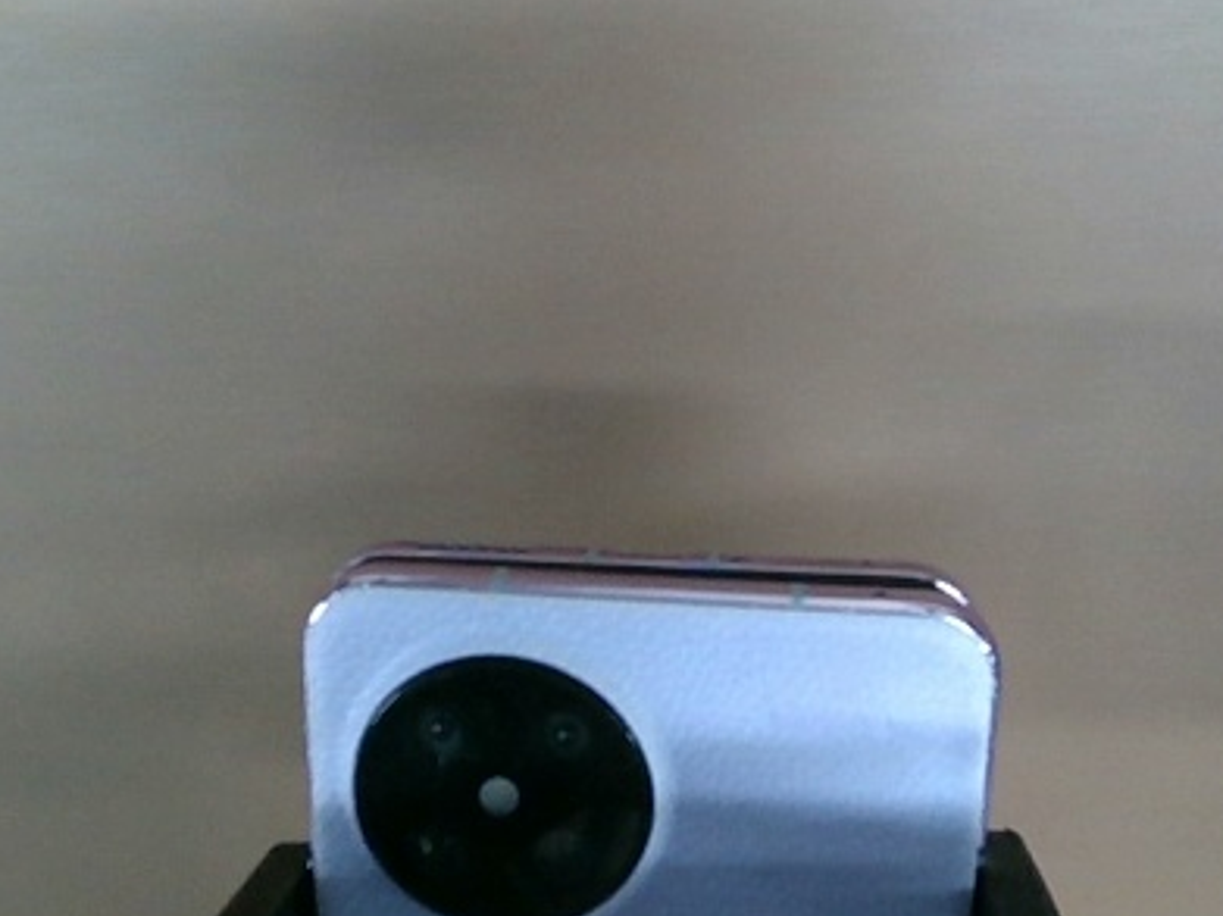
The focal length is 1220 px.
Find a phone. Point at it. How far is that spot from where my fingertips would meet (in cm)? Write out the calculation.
Where the fingertips would meet: pixel (647, 870), depth ≈ 16.4 cm
Phone: pixel (645, 814), depth ≈ 12.4 cm
Forward = object depth - fingertip depth = 12.4 - 16.4 = -4.0 cm
Right of the fingertips ≈ 0.2 cm
Down from the fingertips ≈ -2.0 cm
Distance = √(forward² + right² + down²) = √((-4.0)² + 0.2² + (-2.0)²) = 4.5 cm
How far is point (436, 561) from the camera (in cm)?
12.7
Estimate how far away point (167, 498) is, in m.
0.259
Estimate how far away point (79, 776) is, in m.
0.285
